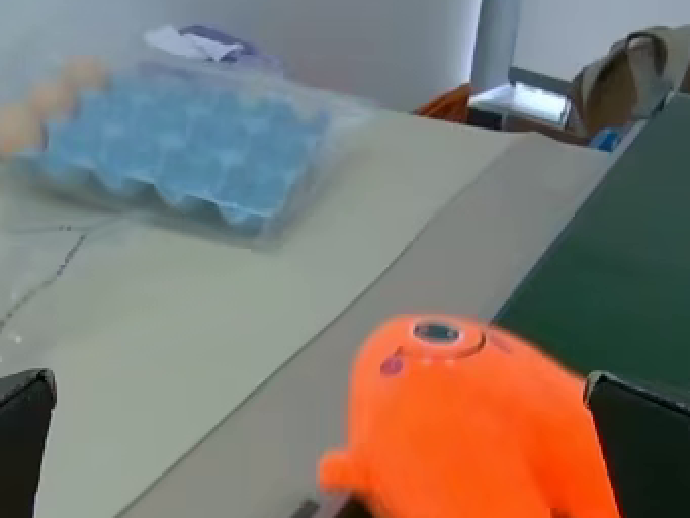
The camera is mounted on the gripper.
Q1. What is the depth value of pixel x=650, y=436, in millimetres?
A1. I'd say 93 mm.

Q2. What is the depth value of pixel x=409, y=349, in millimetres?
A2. I'd say 219 mm.

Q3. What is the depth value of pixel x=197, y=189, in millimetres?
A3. I'd say 544 mm.

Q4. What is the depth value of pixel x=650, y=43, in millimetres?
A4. I'd say 1474 mm.

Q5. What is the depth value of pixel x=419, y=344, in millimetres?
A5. I'd say 219 mm.

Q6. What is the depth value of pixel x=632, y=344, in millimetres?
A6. I'd say 326 mm.

